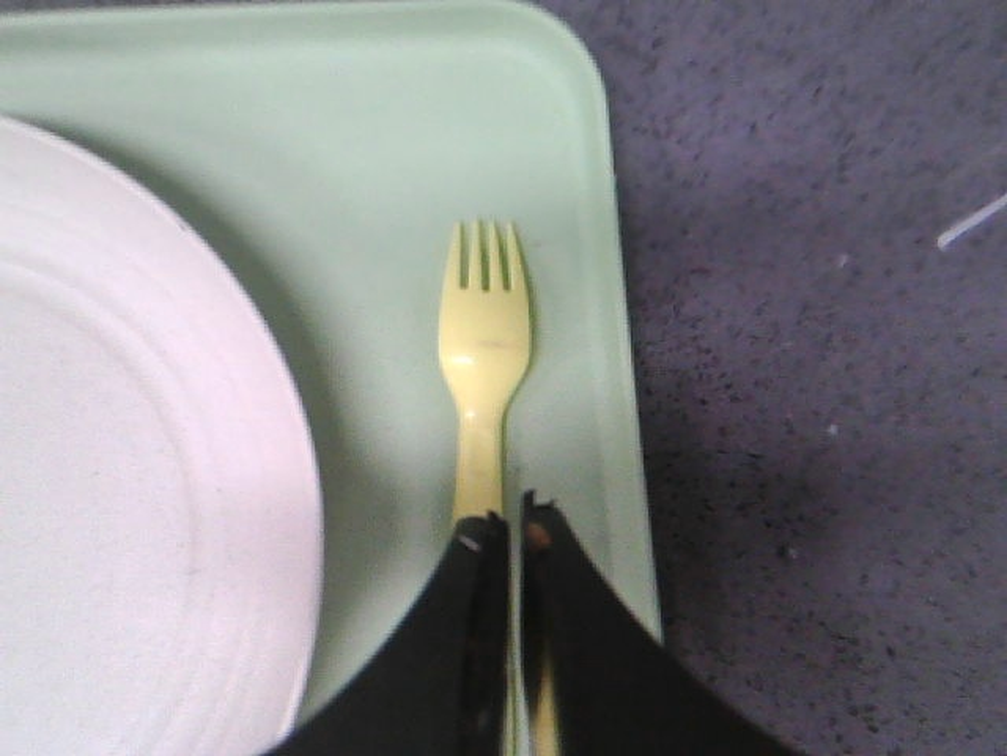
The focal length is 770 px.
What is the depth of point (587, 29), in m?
0.25
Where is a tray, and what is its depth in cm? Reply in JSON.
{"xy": [323, 137], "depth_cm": 23.1}
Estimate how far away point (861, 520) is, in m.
0.22
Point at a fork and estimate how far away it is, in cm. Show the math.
Location: (483, 345)
Edges: (442, 370), (526, 370)
Apparent size = 526 − 442 = 84 px
Physical size ≈ 2.3 cm
Distance from the camera = focal length × physical size / apparent size = 770 × 2.3 / 84 = 21.1 cm
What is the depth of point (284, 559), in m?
0.20
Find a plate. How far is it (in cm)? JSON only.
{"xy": [162, 500], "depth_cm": 20.9}
